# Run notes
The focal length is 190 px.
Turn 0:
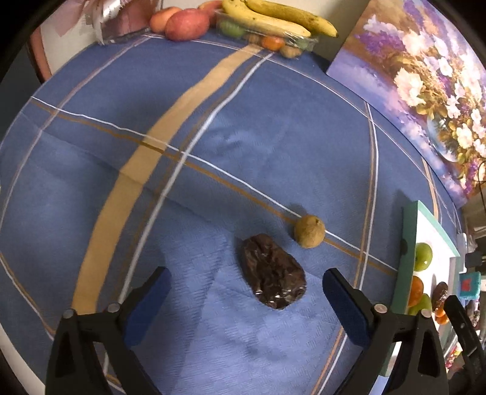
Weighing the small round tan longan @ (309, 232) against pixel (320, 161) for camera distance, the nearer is the small round tan longan @ (309, 232).
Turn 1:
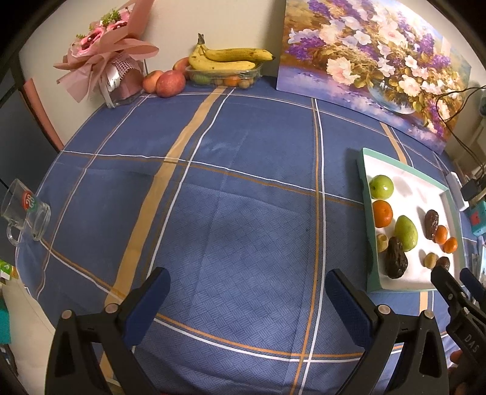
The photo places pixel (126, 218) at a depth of 0.22 m.
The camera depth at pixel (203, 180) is 0.25 m.
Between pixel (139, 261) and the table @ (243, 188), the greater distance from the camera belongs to the table @ (243, 188).
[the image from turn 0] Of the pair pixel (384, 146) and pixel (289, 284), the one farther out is pixel (384, 146).
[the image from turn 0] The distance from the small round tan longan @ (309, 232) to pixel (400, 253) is 0.16 m.
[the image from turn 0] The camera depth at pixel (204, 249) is 0.13 m.
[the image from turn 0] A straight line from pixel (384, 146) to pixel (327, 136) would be 0.13 m long.
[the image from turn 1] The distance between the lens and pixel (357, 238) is 0.22 m.
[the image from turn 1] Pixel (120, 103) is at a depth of 0.37 m.
